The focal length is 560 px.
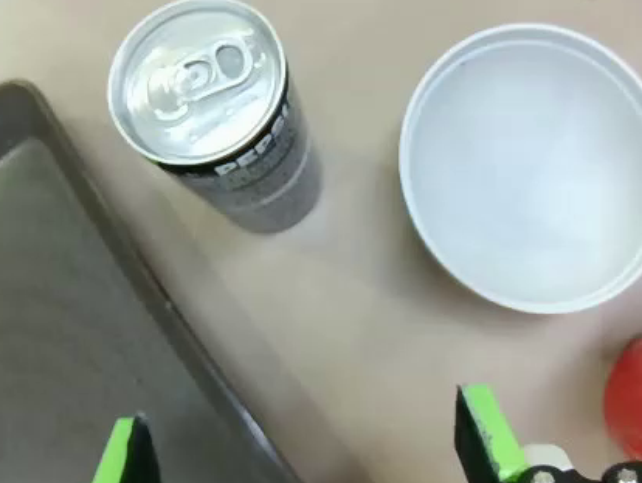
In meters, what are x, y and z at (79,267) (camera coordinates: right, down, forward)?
(-0.113, 0.014, 0.248)

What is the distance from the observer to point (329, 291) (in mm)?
253

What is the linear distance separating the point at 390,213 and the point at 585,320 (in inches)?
4.42

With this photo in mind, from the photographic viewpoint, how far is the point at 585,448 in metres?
0.249

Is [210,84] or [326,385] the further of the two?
[326,385]

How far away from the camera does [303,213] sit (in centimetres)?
24.8

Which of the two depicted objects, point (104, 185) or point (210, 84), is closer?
point (210, 84)

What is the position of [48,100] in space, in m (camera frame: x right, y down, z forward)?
(-0.139, -0.072, 0.259)

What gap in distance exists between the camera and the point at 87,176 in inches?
9.54

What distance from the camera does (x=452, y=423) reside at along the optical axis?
9.72 inches

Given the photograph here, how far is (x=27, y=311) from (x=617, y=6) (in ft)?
1.185

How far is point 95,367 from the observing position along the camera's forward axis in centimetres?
24.2

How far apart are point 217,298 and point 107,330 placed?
5.4cm

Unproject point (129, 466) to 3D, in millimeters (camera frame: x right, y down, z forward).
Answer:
(-40, 49, 110)

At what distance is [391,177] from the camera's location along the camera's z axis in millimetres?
260

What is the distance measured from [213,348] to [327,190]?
8.9 centimetres

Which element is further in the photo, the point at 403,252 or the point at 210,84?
the point at 403,252

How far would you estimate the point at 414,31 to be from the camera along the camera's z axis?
270 mm

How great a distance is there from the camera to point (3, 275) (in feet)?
0.805

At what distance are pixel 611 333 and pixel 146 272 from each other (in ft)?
0.743

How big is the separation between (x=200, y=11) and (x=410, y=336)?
0.166m
